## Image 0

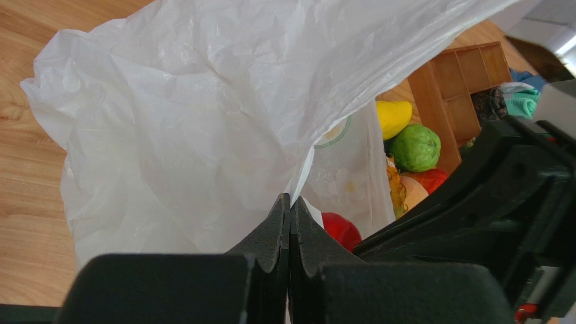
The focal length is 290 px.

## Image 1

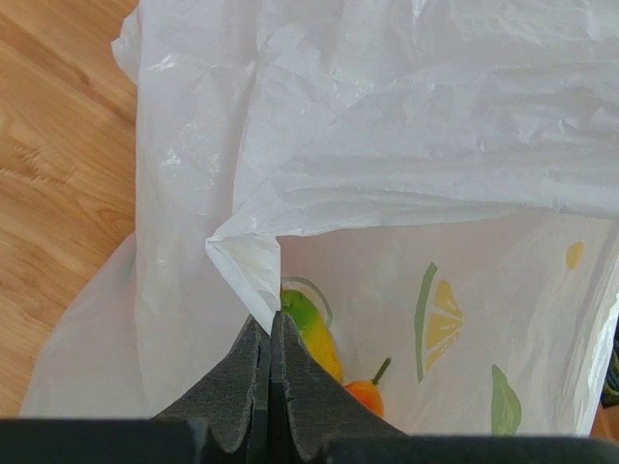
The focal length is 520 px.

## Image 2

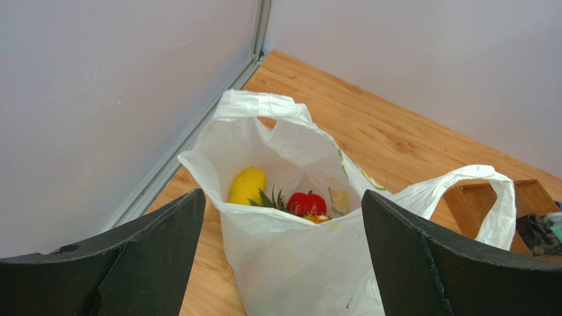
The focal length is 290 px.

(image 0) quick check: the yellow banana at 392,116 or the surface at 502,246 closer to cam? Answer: surface at 502,246
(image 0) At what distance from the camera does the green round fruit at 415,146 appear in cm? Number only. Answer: 41.8
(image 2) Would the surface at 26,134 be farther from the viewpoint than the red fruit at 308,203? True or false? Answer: False
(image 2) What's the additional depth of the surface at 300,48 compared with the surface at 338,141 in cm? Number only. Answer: 12.0
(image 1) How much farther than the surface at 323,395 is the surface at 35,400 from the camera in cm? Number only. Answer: 21.9
